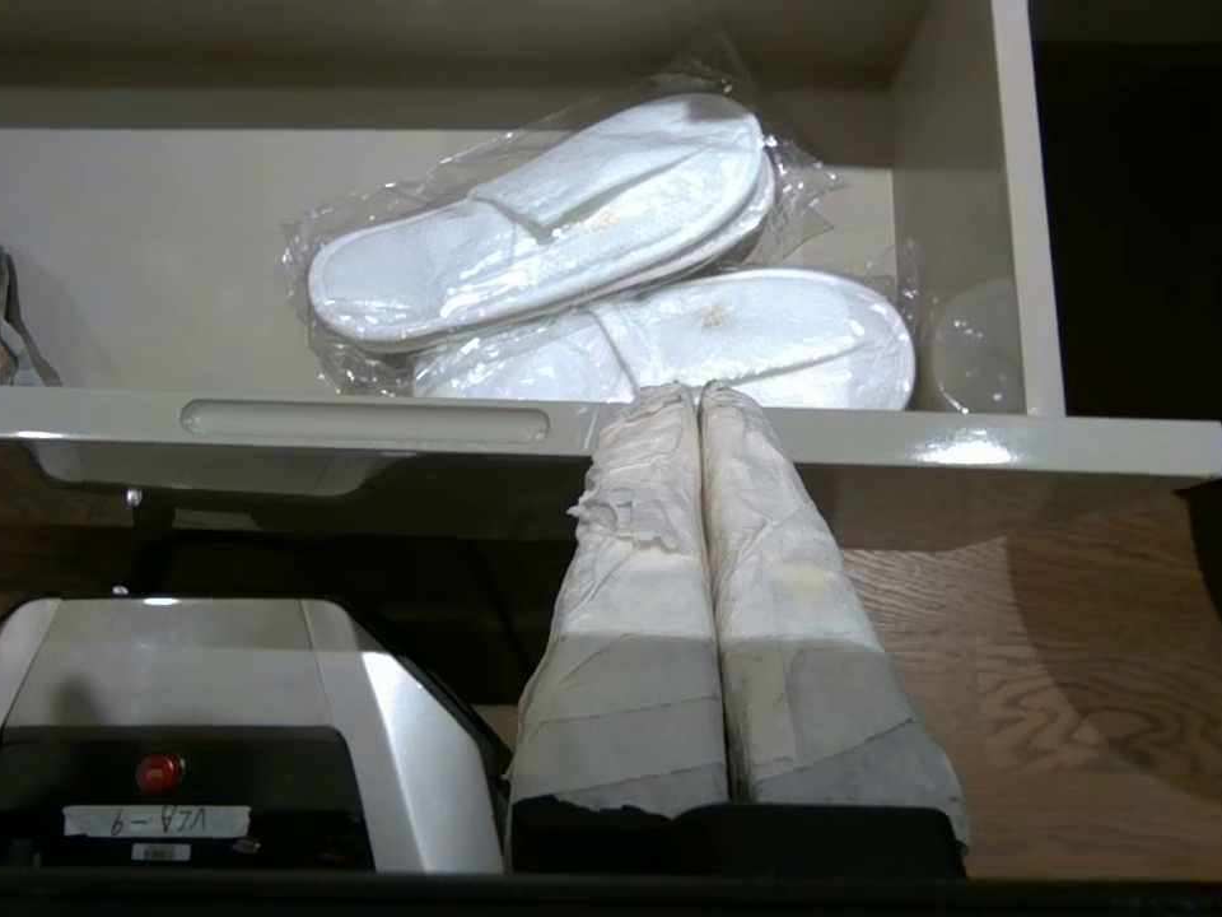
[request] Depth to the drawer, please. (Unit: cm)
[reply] 52.5
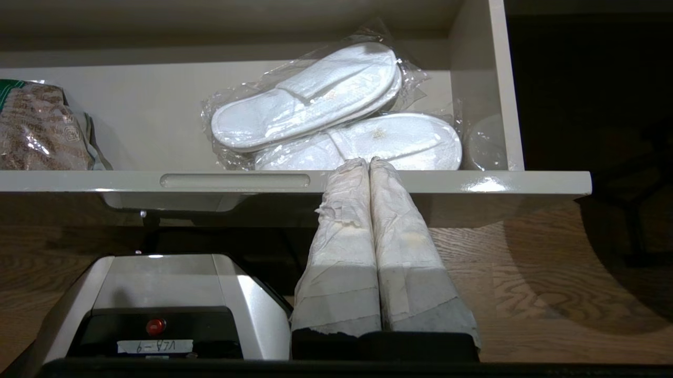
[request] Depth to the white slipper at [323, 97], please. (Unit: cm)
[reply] 45.8
